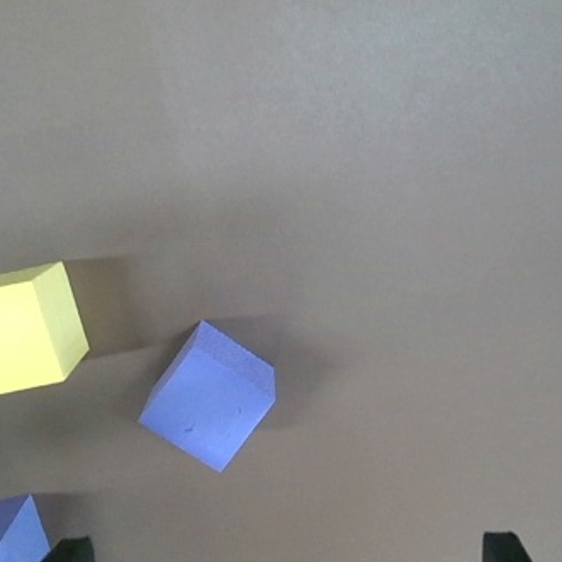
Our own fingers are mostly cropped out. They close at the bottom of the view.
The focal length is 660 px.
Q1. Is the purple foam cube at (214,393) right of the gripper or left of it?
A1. left

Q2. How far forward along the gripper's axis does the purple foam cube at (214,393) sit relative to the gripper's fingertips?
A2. 23.1 centimetres

